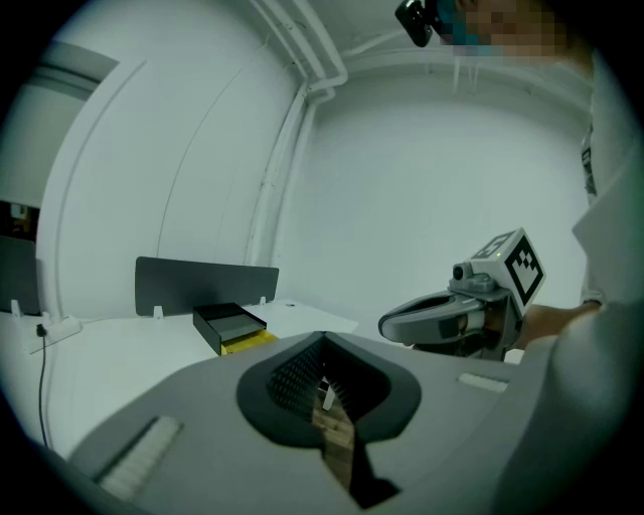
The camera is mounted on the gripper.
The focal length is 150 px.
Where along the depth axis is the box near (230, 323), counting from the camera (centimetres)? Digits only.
50.2
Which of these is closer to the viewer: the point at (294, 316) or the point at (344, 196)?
point at (294, 316)
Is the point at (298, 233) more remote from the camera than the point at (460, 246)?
yes
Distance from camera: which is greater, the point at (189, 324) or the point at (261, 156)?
point at (261, 156)
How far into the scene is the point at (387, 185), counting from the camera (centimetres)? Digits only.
102.1
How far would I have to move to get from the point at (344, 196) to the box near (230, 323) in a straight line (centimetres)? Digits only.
110.4
